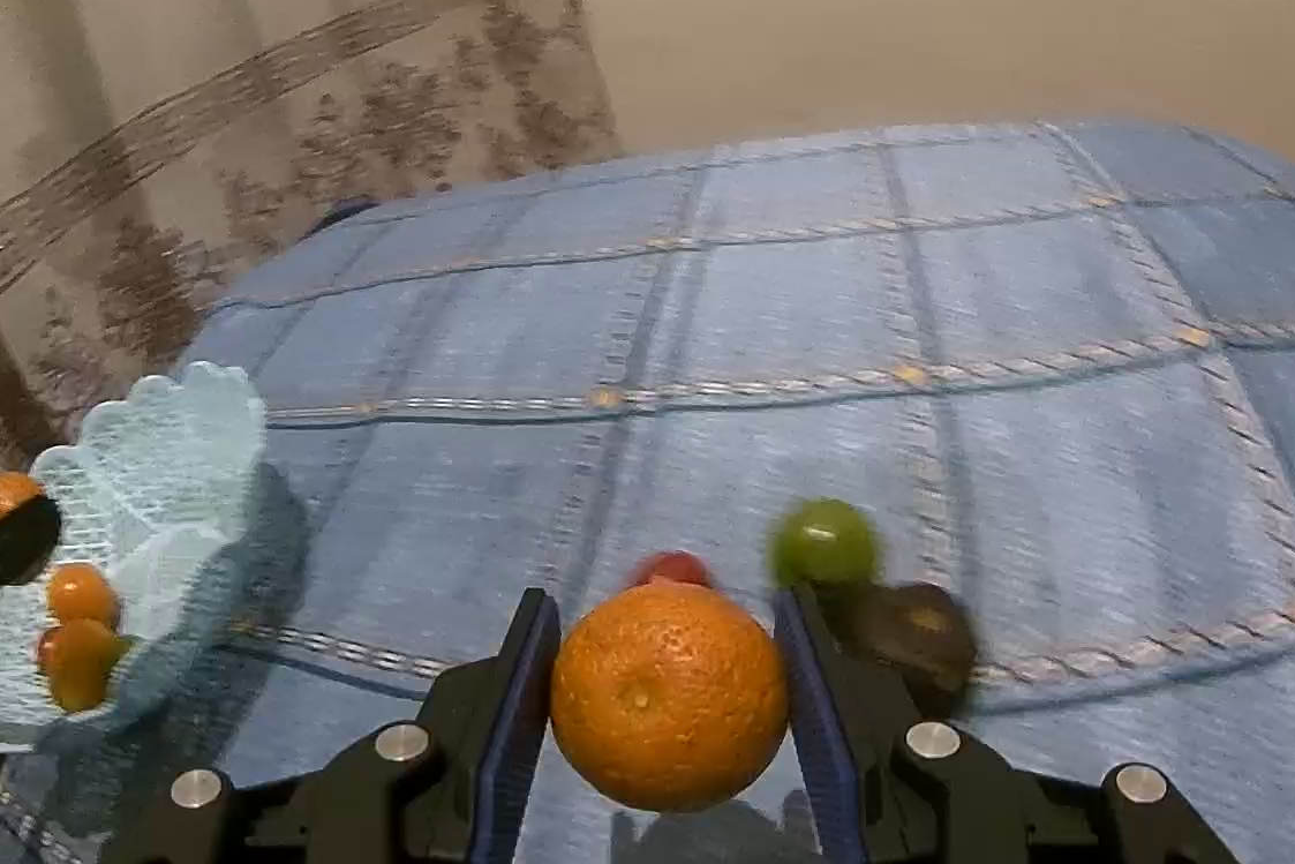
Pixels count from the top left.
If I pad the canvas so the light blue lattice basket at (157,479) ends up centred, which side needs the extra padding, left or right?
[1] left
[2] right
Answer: 1
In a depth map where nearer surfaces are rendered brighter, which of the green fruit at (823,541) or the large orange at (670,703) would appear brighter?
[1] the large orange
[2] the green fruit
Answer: 1
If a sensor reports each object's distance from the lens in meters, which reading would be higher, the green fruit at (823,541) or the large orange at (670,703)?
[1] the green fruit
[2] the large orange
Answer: 1
